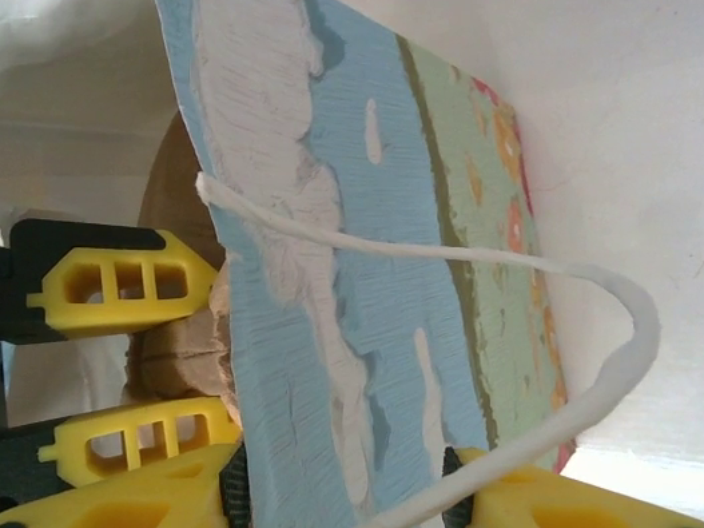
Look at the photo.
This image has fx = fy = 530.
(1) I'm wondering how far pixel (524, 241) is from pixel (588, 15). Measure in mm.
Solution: 129 millimetres
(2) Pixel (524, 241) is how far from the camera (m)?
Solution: Looks like 0.286 metres.
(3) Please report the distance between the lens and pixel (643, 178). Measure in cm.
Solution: Roughly 28.4 centimetres.
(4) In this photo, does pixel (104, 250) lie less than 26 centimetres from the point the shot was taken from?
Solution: Yes
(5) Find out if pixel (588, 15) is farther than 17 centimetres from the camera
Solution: Yes
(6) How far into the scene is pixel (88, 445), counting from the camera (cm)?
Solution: Pixel (88, 445) sits about 12.4 centimetres away.
